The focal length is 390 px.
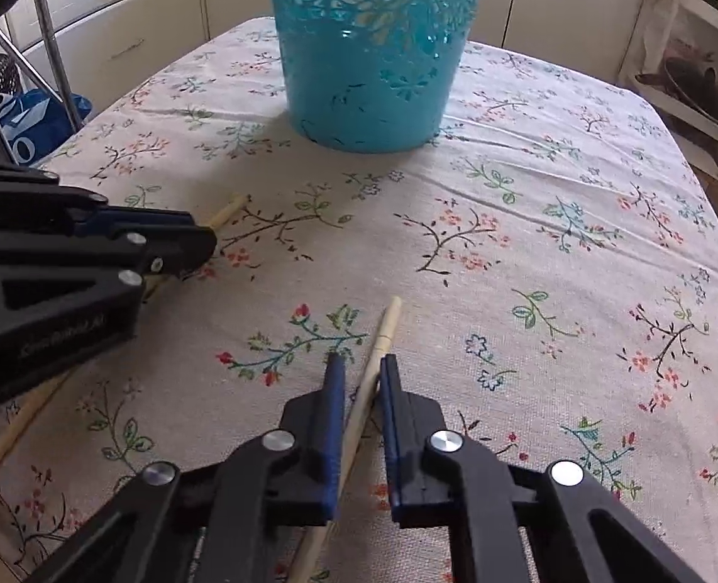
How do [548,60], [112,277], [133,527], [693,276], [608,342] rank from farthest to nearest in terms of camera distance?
[548,60]
[693,276]
[608,342]
[112,277]
[133,527]

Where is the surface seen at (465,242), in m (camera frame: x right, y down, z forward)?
(0.050, -0.023, 0.175)

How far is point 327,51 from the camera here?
16.3cm

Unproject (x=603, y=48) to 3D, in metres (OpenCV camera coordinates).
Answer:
(0.713, -0.695, 0.789)

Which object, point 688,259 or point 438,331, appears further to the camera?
point 688,259

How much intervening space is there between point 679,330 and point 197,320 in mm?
224

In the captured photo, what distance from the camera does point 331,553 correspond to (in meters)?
0.096

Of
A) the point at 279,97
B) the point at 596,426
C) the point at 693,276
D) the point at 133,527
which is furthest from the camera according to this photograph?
the point at 279,97

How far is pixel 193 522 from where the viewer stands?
2.50 inches

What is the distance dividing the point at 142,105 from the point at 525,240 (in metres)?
0.290

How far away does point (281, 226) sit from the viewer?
17.6cm

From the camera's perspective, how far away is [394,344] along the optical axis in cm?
14.1

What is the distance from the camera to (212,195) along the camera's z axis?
0.186 metres

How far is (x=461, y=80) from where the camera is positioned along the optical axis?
289mm

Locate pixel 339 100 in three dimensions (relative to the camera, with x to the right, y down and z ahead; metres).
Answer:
(-0.011, -0.100, 0.187)

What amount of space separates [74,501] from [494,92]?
0.371m

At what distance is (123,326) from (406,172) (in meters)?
0.165

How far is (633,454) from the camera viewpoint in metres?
0.111

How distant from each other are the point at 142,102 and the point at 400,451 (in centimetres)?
31.3

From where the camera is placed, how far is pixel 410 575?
0.091 meters

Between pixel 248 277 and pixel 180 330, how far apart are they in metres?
0.036

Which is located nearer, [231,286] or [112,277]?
[112,277]

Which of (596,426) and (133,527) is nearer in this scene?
(133,527)
